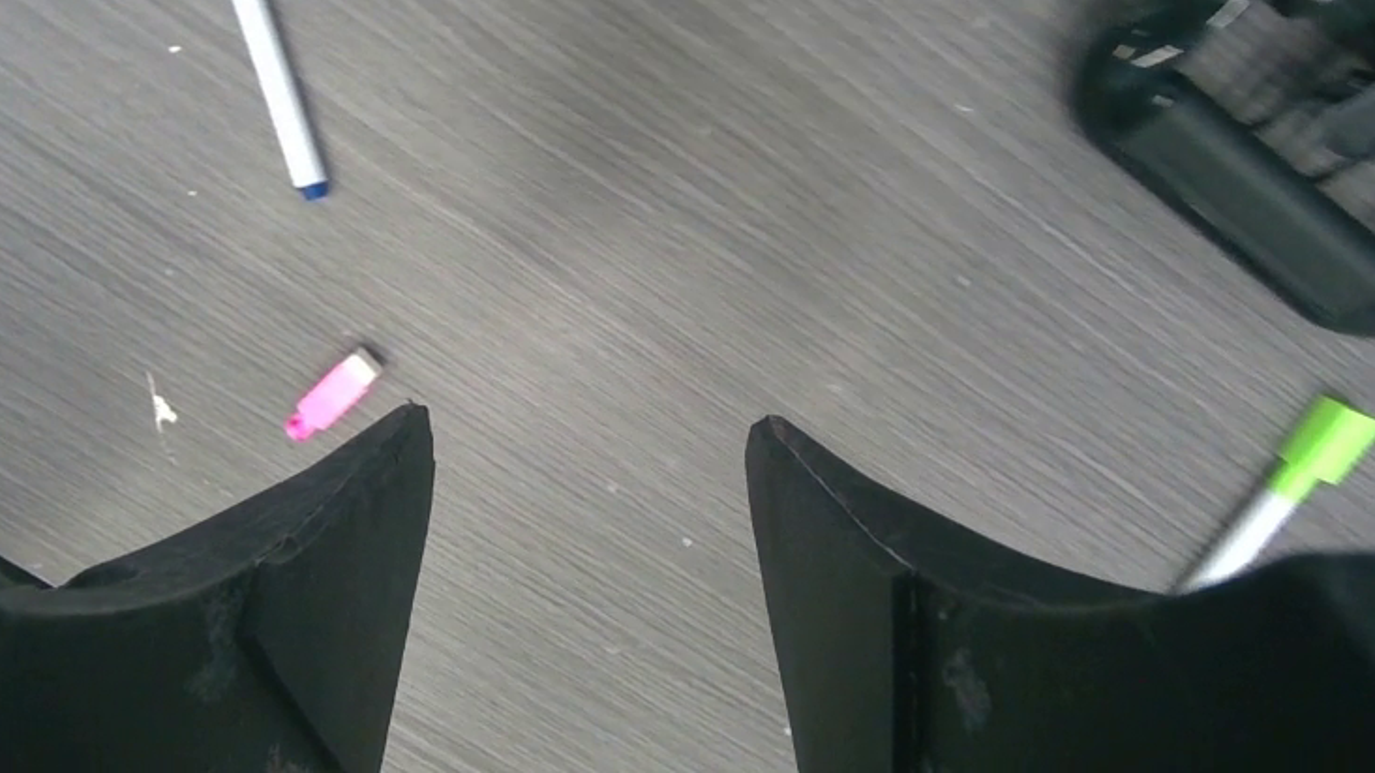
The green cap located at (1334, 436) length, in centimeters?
Probably 3.5 cm.

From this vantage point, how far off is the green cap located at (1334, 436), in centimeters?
Depth: 25.6 cm.

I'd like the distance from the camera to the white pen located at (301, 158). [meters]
About 0.255 m from the camera.

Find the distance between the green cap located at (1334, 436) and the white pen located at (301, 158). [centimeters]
It comes to 34.1 cm.

